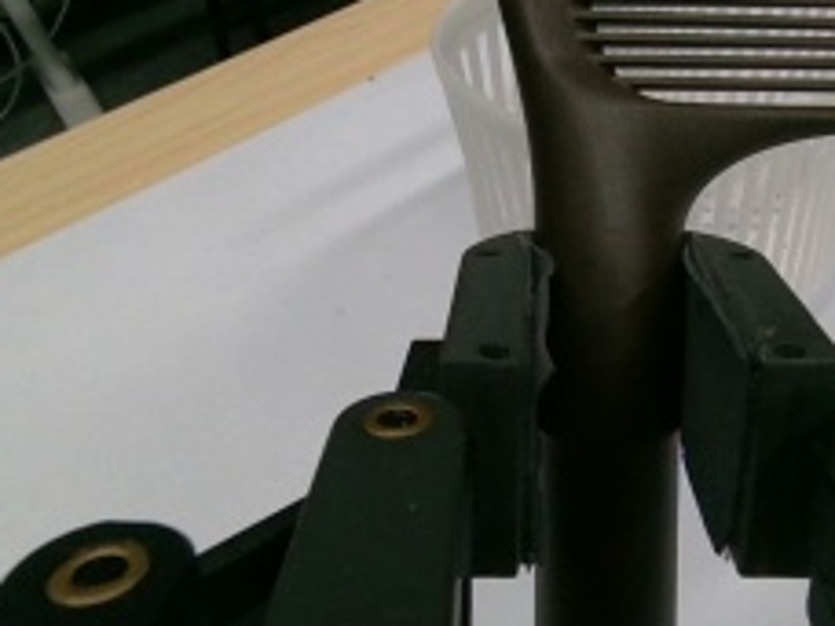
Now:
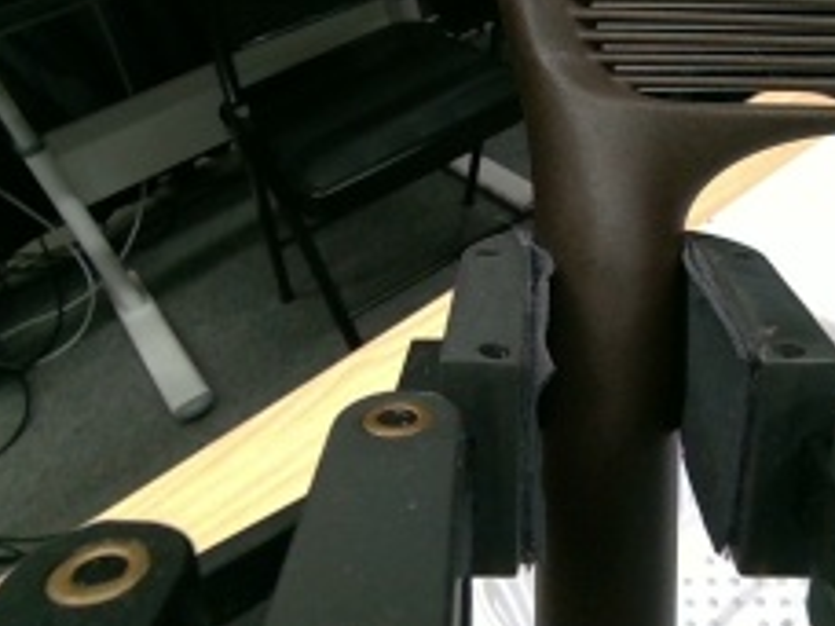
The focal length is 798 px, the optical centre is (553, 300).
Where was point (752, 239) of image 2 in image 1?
out of view
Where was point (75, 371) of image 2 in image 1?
[1, 150]
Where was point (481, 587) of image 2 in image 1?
[428, 194]
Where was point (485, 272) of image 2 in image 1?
on the gripper
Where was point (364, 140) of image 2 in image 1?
out of view
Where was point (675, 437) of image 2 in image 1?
on the gripper
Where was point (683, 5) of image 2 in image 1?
moved
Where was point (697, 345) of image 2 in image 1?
on the gripper
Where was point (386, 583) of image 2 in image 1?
on the gripper
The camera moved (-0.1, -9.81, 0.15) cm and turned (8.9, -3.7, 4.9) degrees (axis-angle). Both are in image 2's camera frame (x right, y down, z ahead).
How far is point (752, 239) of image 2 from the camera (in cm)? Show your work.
In image 1: out of view, so can't triangulate
Depth by eye ≈ 43.7 cm
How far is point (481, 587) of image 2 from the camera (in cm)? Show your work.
In image 1: (428, 194)
Lens distortion: small
Without the rotation = (428, 194) rotated by (-8.9, 3.7, -4.9) degrees = (478, 328)
Disparity in y = 328 - 587 = -259 px
Pixels from centre = 328 - 300 = 28 px
Depth = (focal length · move down - pixels from centre · move ahead) / disparity = (798 · (-9.81) - 28 · 0.15) / (-259) = (-7828.38 - 4.2) / (-259) = -7832.58 / (-259) = 30.2 cm
